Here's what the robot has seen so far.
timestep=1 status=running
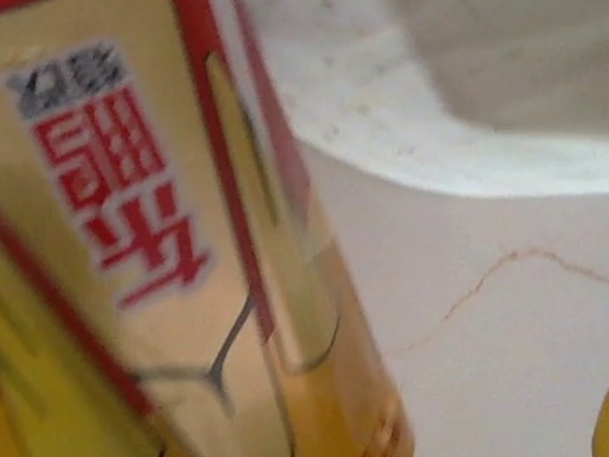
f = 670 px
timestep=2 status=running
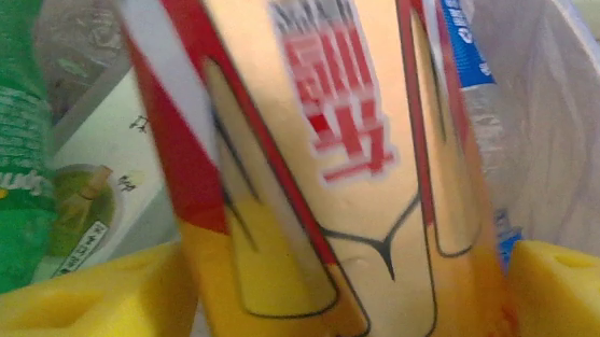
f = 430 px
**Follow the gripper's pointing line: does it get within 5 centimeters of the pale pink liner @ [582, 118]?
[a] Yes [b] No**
[b] No

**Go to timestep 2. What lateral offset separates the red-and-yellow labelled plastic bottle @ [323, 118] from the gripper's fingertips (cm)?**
Left: 0.5 centimeters.

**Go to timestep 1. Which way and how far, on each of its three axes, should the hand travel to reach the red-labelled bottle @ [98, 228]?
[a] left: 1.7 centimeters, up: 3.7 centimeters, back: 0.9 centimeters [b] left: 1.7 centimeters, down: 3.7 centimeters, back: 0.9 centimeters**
[a] left: 1.7 centimeters, up: 3.7 centimeters, back: 0.9 centimeters

